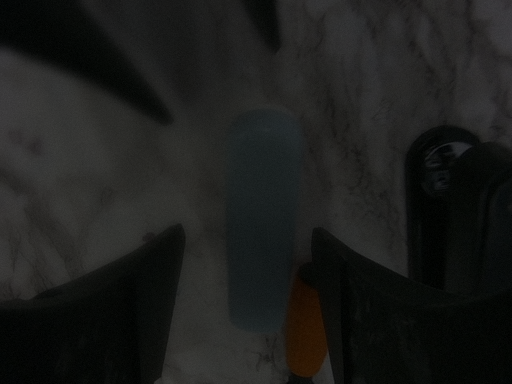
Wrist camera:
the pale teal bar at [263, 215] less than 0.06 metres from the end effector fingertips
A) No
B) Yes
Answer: B
